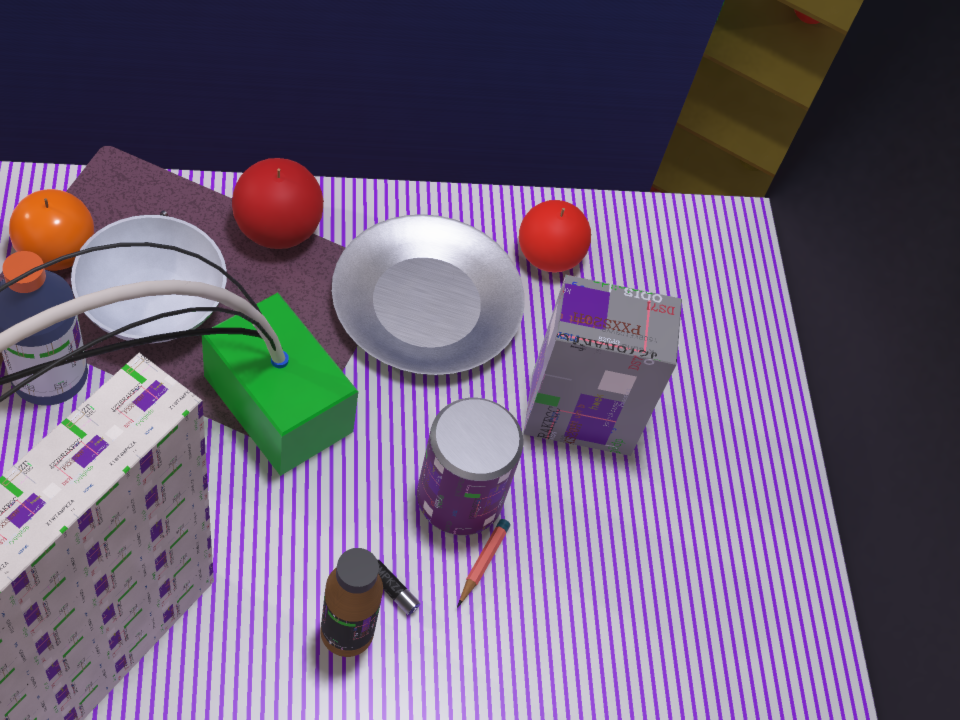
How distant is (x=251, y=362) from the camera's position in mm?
1110

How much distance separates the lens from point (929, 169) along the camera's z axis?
104.2 cm

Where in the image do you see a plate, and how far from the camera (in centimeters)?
[428,294], 125.4 centimeters

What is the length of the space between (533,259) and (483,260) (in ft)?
0.156

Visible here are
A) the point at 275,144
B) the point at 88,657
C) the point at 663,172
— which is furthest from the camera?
the point at 663,172

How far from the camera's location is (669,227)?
1342mm

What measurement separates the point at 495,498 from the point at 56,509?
1.300ft

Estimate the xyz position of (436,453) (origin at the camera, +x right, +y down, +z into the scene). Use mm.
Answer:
(-34, 72, 1052)

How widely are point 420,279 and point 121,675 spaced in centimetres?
44.7

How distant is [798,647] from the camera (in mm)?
1126

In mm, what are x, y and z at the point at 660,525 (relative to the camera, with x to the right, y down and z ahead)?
(155, 142, 1167)

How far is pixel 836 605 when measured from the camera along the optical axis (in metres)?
1.151

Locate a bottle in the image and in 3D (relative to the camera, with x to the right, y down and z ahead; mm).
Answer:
(351, 603), at (-93, 176, 983)

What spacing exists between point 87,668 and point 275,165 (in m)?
0.482

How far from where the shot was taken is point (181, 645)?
1.053 metres

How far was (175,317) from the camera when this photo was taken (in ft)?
3.946

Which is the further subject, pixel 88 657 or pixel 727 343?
pixel 727 343

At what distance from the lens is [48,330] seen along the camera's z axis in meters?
1.057
